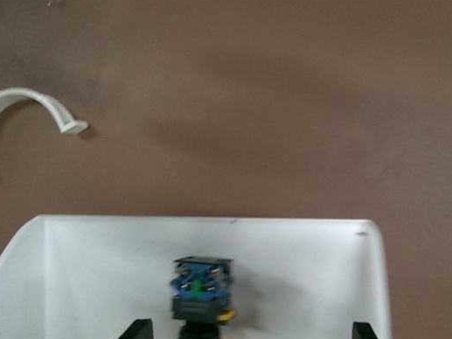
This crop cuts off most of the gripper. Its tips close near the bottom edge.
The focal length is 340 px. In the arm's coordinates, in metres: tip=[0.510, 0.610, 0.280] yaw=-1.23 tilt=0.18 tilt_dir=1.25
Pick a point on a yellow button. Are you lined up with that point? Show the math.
Yellow button: pixel (198, 320)
Where the gripper would land: (279, 282)
Error right in the picture ≈ -0.053 m
Error up in the picture ≈ -0.020 m
Picture right, in the arm's axes = (cos(yaw), sin(yaw)) = (cos(-1.23), sin(-1.23)) = (0.334, -0.942)
Picture up, in the arm's axes = (-sin(yaw), cos(yaw)) = (0.942, 0.334)
Move = error right · picture right + error up · picture up = -0.053 · (0.334, -0.942) + (-0.020) · (0.942, 0.334) = (-0.037, 0.043) m
New position = tip + move = (0.510, 0.610) + (-0.037, 0.043) = (0.473, 0.653) m
Length of the move = √((-0.037)² + 0.043²) = 0.057 m
Lined up (within 0.02 m)? 0.057 ≥ 0.02, so no
